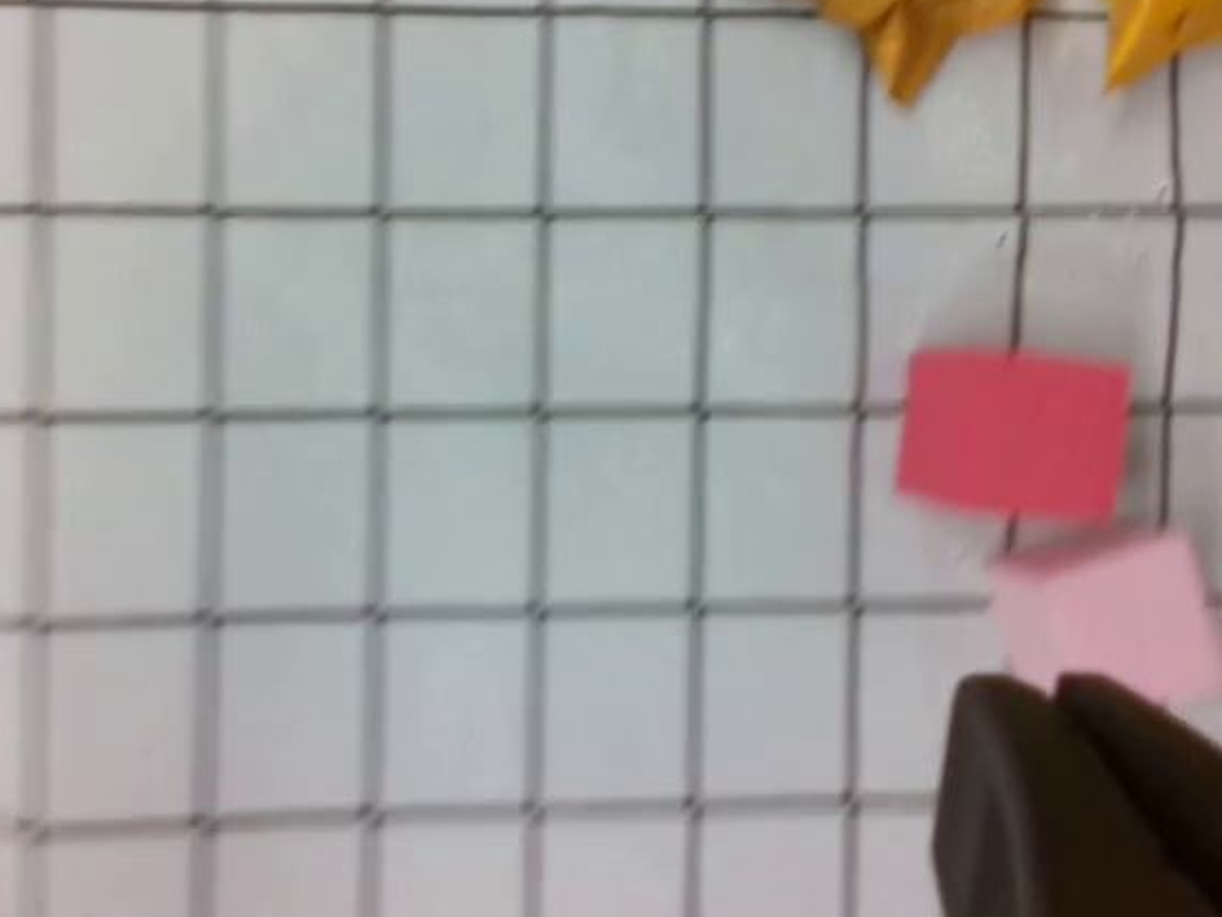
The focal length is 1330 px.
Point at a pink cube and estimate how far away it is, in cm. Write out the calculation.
Location: (1113, 603)
Edges: (1008, 645), (1206, 604)
Apparent span = sqrt((1206 - 1008)^2 + (645 - 604)^2) = 202 px
Actual span ≈ 4.5 cm
Distance = focal length * actual span / apparent span = 1330 * 4.5 / 202 = 29.6 cm
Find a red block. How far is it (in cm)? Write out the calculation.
Location: (1009, 432)
Edges: (906, 418), (1124, 445)
Apparent span = sqrt((1124 - 906)^2 + (445 - 418)^2) = 220 px
Actual span ≈ 5.1 cm
Distance = focal length * actual span / apparent span = 1330 * 5.1 / 220 = 30.8 cm
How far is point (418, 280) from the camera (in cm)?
33.0
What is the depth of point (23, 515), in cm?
32.7
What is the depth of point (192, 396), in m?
0.327
